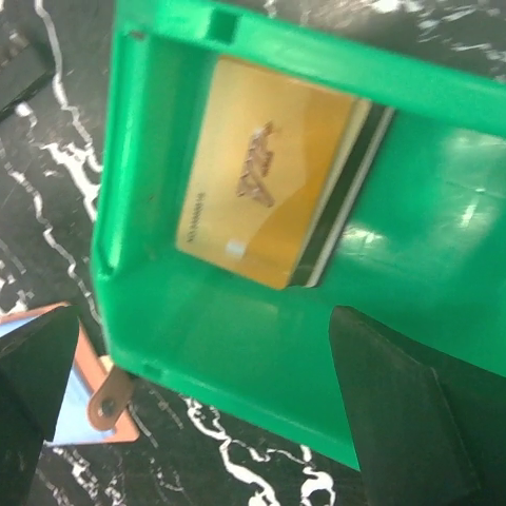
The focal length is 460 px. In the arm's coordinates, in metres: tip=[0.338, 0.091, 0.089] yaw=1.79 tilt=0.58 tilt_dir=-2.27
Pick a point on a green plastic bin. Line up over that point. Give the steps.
Green plastic bin: at (494, 255)
Going straight down, the gripper lands at: (247, 256)
Gap right in the image ≈ 0.096 m
Gap up in the image ≈ 0.006 m
Image right, in the arm's axes = (cos(yaw), sin(yaw)) = (cos(1.79), sin(1.79)) = (-0.217, 0.976)
Image up, in the arm's axes = (-sin(yaw), cos(yaw)) = (-0.976, -0.217)
Move = gap right × image right + gap up × image up = 0.096 × (-0.217, 0.976) + 0.006 × (-0.976, -0.217) = (-0.027, 0.092) m
Target = tip + move = (0.338, 0.091) + (-0.027, 0.092) = (0.311, 0.183) m
Distance to move = √((-0.027)² + 0.092²) = 0.096 m
Lined up already (within 0.02 m)? 0.096 ≥ 0.02, so no
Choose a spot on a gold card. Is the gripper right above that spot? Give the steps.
Gold card: at (258, 224)
Going straight down, the gripper lands at: (247, 256)
Gap right in the image ≈ 0.004 m
Gap up in the image ≈ 0.015 m
Image right, in the arm's axes = (cos(yaw), sin(yaw)) = (cos(1.79), sin(1.79)) = (-0.217, 0.976)
Image up, in the arm's axes = (-sin(yaw), cos(yaw)) = (-0.976, -0.217)
Move = gap right × image right + gap up × image up = 0.004 × (-0.217, 0.976) + 0.015 × (-0.976, -0.217) = (-0.016, 0.001) m
Target = tip + move = (0.338, 0.091) + (-0.016, 0.001) = (0.322, 0.092) m
Distance to move = √((-0.016)² + 0.001²) = 0.016 m
Lined up (within 0.02 m)? 0.016 < 0.02, so yes
